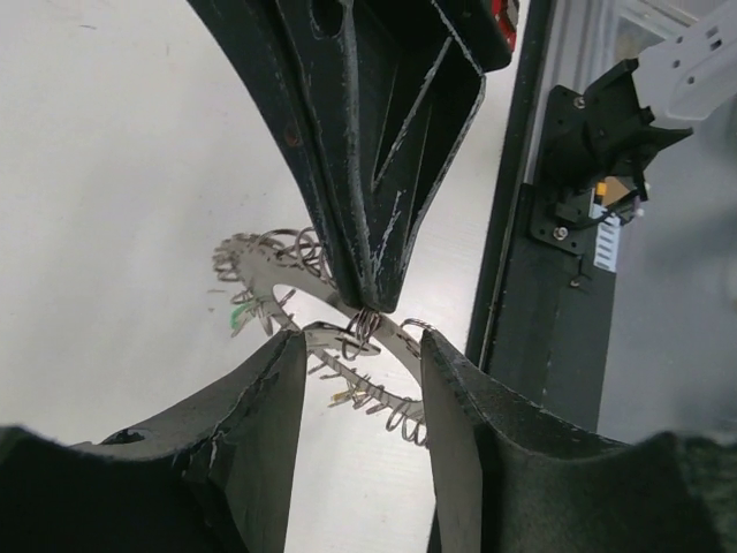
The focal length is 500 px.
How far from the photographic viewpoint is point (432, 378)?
116 millimetres

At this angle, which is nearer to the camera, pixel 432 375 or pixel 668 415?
pixel 432 375

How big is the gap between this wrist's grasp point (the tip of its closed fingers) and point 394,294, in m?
0.017

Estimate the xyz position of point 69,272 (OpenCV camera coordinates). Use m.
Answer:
(-0.237, -0.003, 0.393)

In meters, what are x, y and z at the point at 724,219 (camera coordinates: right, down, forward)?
(0.441, -0.070, 0.614)

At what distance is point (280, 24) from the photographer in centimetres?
11.7

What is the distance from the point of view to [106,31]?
1.467ft

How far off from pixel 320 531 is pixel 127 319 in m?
0.232

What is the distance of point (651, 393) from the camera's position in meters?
0.527

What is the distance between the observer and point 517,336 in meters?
0.497

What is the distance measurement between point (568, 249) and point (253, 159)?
1.093 ft

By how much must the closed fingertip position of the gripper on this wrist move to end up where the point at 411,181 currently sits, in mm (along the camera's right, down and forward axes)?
(15, -49, 6)

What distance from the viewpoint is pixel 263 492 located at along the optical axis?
87mm

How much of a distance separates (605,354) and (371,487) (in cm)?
28.0

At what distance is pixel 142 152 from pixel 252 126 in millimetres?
100

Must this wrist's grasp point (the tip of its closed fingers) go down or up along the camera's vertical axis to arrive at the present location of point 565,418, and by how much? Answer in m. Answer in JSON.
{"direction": "down", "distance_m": 0.120}

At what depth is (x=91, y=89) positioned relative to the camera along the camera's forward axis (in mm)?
431

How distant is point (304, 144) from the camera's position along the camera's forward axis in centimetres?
13.0

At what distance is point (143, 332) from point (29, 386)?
87 mm

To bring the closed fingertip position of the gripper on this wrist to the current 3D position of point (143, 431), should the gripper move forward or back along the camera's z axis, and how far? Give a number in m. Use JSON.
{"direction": "back", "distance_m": 0.073}

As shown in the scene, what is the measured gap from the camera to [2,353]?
369 mm

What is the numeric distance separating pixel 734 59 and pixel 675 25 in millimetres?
390

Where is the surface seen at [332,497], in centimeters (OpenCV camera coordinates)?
(-3.0, 18.2, 41.1)

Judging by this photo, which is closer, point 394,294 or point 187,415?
point 187,415

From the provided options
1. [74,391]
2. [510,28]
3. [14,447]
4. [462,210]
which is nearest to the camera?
[14,447]

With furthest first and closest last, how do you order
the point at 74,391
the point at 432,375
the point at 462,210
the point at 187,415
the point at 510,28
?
1. the point at 462,210
2. the point at 74,391
3. the point at 510,28
4. the point at 432,375
5. the point at 187,415
